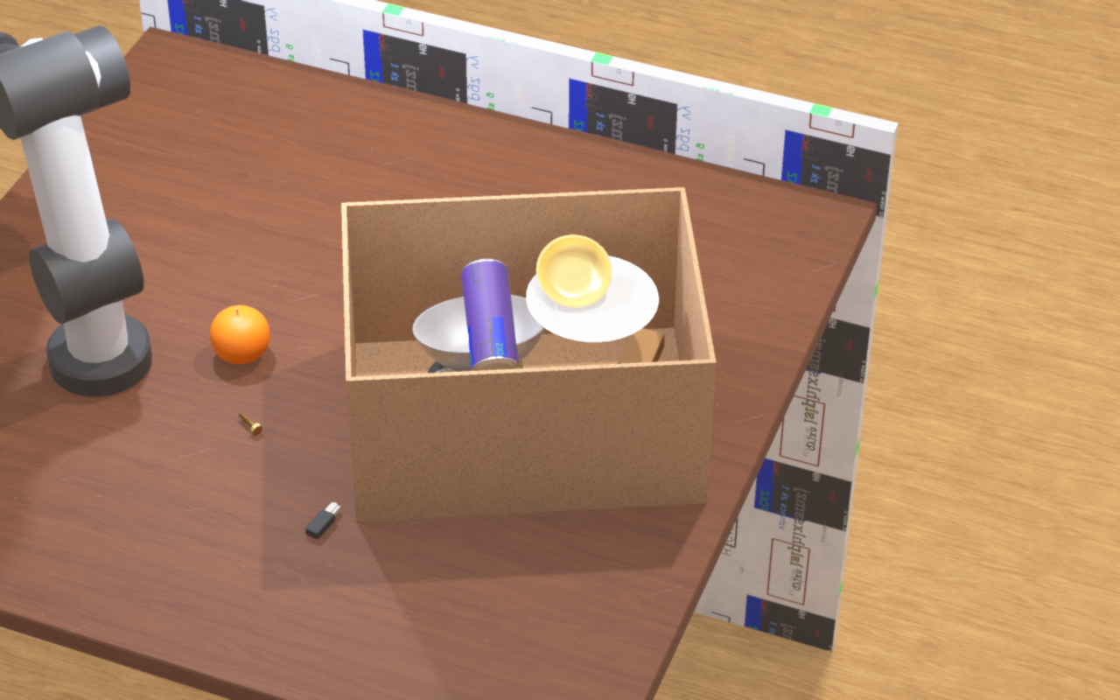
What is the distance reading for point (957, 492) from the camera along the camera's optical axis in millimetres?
4182

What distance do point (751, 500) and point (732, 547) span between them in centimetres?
11.1

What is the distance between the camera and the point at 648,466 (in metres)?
2.888

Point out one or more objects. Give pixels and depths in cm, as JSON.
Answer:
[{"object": "box", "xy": [643, 347], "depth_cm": 300.9}, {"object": "plate", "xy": [603, 315], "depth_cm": 296.2}]

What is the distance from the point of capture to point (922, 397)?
171.02 inches

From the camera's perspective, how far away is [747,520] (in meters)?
3.810

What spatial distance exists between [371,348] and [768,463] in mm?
815

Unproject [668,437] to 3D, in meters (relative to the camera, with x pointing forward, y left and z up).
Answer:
(2.860, -0.120, -0.098)

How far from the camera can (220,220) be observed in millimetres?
3298

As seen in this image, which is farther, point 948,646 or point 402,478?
point 948,646

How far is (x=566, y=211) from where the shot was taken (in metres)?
3.009

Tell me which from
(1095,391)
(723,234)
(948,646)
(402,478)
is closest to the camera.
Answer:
(402,478)

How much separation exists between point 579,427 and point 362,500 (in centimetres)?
26.2

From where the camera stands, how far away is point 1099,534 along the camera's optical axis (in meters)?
4.115

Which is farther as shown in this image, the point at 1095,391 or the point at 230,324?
the point at 1095,391

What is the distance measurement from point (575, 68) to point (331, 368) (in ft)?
1.847

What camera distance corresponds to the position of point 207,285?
126.22 inches

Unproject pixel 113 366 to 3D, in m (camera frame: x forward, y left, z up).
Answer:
(3.047, 0.529, -0.019)
